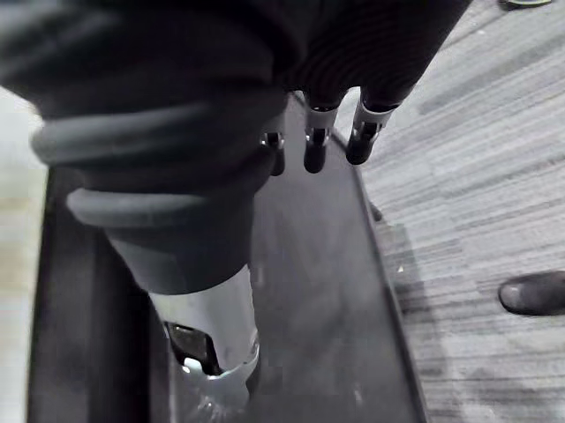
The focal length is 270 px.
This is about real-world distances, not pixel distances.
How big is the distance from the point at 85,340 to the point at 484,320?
2.085ft

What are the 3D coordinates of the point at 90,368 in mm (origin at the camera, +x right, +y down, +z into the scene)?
(-46, 36, 66)

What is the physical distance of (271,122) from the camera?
0.121 m

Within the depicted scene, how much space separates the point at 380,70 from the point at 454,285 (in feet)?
1.950

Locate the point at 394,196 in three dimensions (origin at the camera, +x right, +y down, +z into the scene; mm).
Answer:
(287, -61, 650)

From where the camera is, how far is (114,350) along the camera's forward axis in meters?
0.071

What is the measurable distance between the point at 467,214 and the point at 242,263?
630 millimetres

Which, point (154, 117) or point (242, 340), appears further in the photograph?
point (242, 340)

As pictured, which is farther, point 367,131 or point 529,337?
point 529,337

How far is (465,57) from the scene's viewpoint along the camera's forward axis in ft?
2.011

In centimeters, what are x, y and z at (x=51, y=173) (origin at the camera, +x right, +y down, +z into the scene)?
(-6.0, -1.3, 7.1)

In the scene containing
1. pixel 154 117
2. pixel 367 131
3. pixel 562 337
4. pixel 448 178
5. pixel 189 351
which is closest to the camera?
pixel 154 117

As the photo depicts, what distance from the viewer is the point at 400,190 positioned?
2.111 feet

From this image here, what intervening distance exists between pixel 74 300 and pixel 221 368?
0.137 ft

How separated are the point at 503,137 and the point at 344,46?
0.659m

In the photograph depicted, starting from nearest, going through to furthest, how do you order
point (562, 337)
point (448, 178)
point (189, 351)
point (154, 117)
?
point (154, 117), point (189, 351), point (562, 337), point (448, 178)

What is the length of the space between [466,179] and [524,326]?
293mm

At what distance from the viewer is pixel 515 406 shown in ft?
1.477

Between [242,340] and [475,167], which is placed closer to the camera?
[242,340]

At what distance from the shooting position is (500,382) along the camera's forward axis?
0.469 m

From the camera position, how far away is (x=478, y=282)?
0.517 m

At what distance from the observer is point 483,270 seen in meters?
0.516

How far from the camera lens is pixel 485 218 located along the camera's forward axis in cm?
53.0
